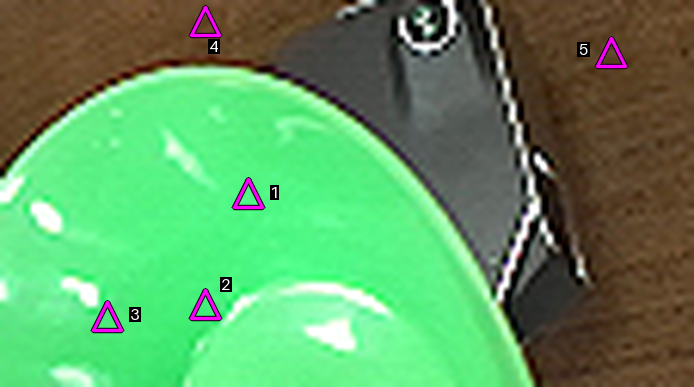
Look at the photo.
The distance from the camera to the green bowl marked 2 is 20.8cm.
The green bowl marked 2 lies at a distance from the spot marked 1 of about 4.6cm.
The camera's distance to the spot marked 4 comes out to 110.6cm.
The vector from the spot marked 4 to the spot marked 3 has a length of 99.0cm.
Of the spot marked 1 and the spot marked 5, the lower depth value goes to the spot marked 1.
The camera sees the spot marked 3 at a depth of 20.4cm.
